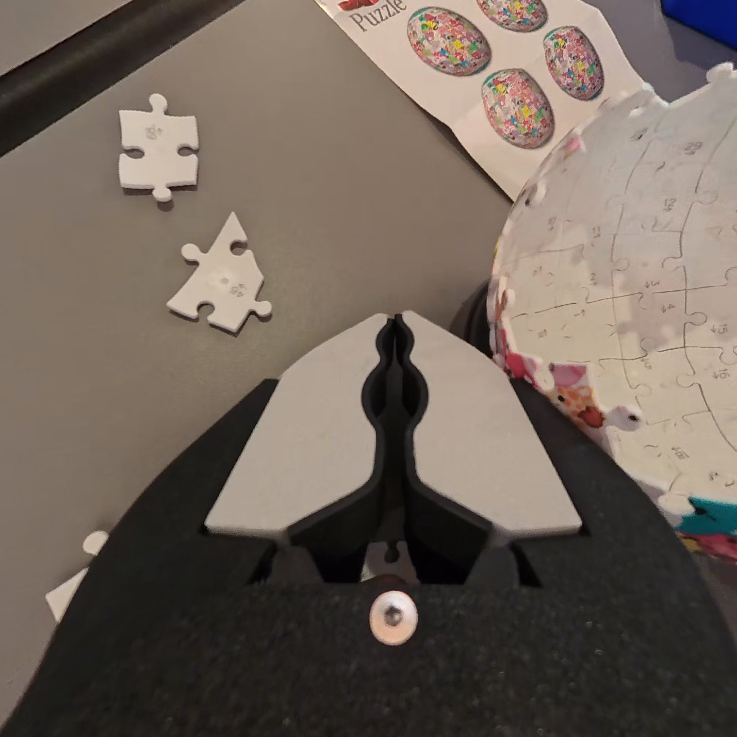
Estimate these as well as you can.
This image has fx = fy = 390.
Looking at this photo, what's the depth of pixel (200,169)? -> Approximately 14.9 cm
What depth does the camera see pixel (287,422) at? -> Approximately 8.5 cm
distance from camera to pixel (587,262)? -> Approximately 13.2 cm
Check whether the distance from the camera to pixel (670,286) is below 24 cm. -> Yes
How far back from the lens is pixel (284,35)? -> Approximately 16.8 cm
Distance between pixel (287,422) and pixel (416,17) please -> Approximately 22.1 cm
